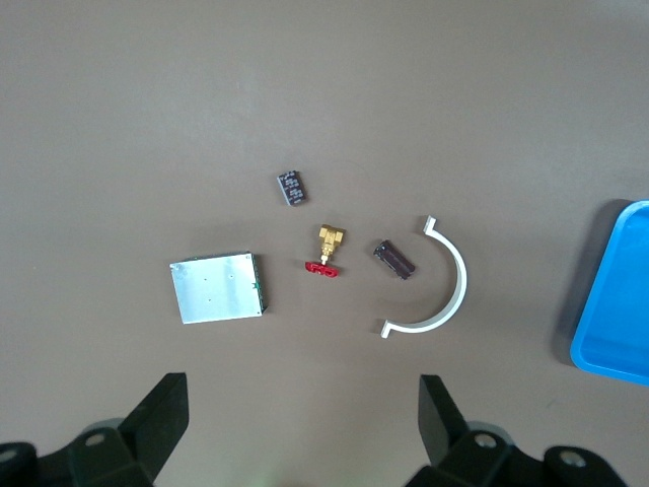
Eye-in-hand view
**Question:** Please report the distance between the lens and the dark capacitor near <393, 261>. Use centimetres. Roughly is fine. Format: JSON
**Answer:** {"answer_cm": 59}

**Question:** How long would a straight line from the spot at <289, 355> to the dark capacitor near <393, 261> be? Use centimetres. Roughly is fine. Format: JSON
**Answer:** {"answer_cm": 24}

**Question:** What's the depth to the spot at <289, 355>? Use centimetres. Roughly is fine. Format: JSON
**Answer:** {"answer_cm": 65}

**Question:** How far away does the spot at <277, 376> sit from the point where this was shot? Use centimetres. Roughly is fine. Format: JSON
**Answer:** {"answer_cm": 66}

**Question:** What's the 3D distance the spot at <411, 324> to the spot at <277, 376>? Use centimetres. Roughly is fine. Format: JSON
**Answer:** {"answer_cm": 24}

